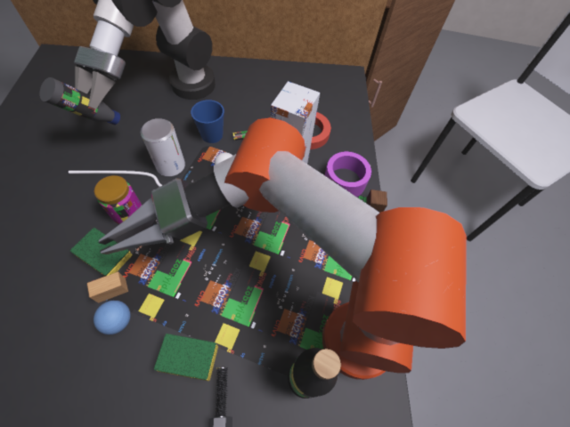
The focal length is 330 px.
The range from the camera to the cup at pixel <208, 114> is 816 millimeters.
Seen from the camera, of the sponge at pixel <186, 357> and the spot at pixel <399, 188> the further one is the spot at pixel <399, 188>.
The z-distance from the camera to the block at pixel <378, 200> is 722 millimeters.
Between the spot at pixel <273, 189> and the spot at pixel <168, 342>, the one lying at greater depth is the spot at pixel <168, 342>.
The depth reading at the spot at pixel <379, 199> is 723 millimeters.
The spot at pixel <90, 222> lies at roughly 698 millimeters from the camera.
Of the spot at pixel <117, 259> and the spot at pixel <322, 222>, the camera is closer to the spot at pixel <322, 222>.
